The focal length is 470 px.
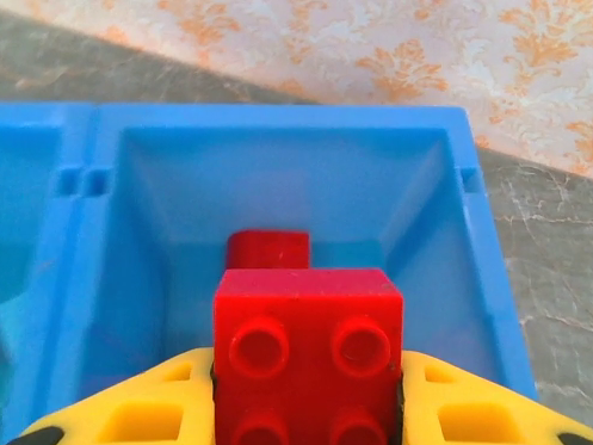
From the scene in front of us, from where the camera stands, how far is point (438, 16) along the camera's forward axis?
262mm

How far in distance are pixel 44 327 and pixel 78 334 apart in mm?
11

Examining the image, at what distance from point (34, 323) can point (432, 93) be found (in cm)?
26.6

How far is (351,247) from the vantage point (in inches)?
11.10

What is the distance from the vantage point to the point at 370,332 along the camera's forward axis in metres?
0.073

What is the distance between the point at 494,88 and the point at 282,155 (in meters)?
0.169

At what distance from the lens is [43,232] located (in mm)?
160

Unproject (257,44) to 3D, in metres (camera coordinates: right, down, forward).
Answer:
(-0.027, -0.123, 0.321)

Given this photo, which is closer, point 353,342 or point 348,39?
point 353,342

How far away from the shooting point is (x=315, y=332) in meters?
0.072

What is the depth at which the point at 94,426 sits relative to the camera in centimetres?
6.4

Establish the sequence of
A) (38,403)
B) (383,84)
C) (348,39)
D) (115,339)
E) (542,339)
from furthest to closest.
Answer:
(383,84)
(348,39)
(542,339)
(115,339)
(38,403)

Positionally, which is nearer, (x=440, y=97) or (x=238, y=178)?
(x=238, y=178)

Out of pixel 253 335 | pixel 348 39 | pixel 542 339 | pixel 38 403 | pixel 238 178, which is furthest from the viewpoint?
pixel 348 39

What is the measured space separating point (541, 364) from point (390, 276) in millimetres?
99

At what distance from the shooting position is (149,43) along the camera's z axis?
1.146 feet

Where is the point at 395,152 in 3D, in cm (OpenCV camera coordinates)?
(4.3, -3.1, 20.2)

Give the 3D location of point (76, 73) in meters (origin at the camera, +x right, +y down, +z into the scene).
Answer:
(-0.158, -0.107, 0.334)

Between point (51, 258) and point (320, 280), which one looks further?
point (51, 258)

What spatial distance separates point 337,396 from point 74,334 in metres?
0.105

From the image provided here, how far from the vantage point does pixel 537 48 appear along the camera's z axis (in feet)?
0.850

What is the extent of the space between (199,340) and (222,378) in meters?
0.189

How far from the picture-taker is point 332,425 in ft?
0.242
